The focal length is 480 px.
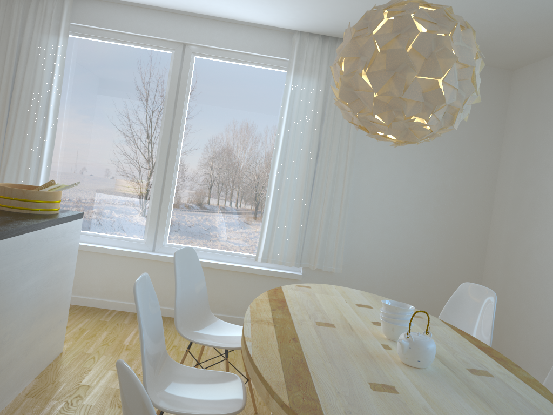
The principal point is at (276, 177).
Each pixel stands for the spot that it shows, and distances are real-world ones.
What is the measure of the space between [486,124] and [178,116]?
2.86 metres

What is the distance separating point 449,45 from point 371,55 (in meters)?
0.29

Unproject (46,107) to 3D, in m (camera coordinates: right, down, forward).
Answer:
(-2.02, -0.61, 4.19)

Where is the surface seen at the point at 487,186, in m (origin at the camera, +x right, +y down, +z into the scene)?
(1.98, 0.09, 4.49)

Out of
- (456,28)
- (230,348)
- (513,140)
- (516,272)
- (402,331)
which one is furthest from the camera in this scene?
(513,140)

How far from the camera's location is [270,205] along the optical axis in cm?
428

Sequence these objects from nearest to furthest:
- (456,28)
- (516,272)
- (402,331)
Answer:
(456,28)
(402,331)
(516,272)

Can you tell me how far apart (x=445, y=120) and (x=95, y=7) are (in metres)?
3.49

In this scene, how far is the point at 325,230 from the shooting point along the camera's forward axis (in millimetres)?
4287

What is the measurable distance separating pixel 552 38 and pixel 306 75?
6.33 ft

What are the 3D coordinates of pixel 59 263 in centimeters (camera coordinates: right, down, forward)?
(-133, 52, 291)

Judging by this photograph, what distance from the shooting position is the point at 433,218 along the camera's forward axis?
4452mm

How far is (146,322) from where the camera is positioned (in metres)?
1.96

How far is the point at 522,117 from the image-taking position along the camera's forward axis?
423cm

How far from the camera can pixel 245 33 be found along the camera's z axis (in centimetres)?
433

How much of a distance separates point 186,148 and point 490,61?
2.87 metres

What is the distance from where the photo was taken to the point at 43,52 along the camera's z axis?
4133 millimetres

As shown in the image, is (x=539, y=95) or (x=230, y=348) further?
(x=539, y=95)

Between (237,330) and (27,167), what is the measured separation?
2.53 m

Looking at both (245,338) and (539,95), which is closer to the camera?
(245,338)

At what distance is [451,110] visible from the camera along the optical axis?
1.90m

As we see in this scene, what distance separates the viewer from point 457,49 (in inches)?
71.7

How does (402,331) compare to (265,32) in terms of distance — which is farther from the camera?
(265,32)
